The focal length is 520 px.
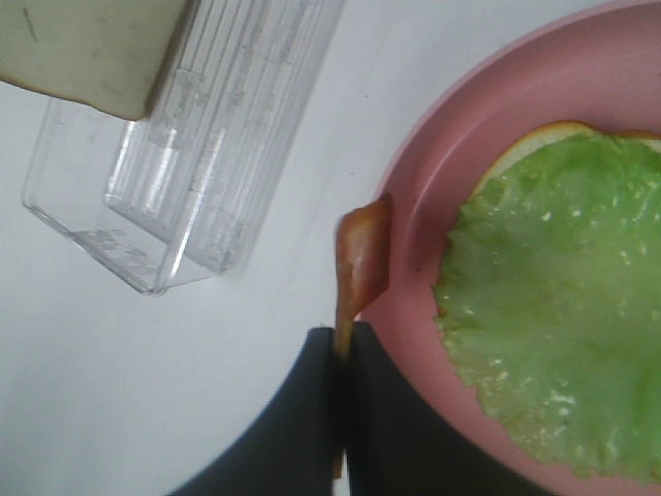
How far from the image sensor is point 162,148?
0.326 metres

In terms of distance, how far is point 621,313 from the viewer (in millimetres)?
171

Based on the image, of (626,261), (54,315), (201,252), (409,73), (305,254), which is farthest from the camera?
(54,315)

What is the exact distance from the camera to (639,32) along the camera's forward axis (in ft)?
0.614

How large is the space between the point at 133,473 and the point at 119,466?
14 millimetres

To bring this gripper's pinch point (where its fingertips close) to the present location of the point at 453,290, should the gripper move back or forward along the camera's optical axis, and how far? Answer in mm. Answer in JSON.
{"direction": "forward", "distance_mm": 78}

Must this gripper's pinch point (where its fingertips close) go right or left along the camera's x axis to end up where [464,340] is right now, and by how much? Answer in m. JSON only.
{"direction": "right", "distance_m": 0.051}

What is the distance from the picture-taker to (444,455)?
0.068 metres

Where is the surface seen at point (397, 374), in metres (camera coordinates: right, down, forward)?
(0.012, 0.026, 0.093)

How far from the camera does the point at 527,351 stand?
18.4 centimetres

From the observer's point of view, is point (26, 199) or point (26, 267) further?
point (26, 267)

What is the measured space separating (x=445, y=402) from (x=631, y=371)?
78mm

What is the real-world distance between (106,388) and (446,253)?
0.259 m

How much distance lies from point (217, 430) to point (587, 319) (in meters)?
0.211

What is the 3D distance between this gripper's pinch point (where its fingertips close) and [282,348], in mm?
162

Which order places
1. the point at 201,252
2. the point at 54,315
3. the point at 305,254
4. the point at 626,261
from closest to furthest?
the point at 626,261, the point at 305,254, the point at 201,252, the point at 54,315

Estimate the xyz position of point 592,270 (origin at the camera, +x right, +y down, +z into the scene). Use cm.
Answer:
(8.8, 1.4, 17.6)

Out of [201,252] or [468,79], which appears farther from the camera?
[201,252]

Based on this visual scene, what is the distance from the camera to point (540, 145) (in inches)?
7.41

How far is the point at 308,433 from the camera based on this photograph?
0.075m

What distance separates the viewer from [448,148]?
8.63 inches

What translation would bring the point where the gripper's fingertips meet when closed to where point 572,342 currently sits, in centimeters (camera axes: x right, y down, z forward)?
(8.2, 0.7, 5.7)

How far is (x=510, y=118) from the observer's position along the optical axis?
8.40 inches

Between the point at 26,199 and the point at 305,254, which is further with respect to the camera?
the point at 26,199

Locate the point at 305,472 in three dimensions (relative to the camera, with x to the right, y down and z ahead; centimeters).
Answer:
(-0.3, 3.0, 6.5)

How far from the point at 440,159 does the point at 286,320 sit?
0.390 ft

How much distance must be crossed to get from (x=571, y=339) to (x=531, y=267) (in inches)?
1.07
